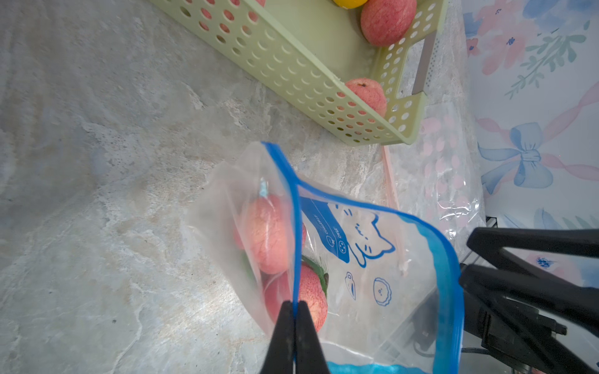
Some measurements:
Tell which is farther away: the basket at pixel (292, 65) or the point at (348, 19). -> the point at (348, 19)
How far off is the point at (230, 56) from the point at (250, 103) in m? -> 0.042 m
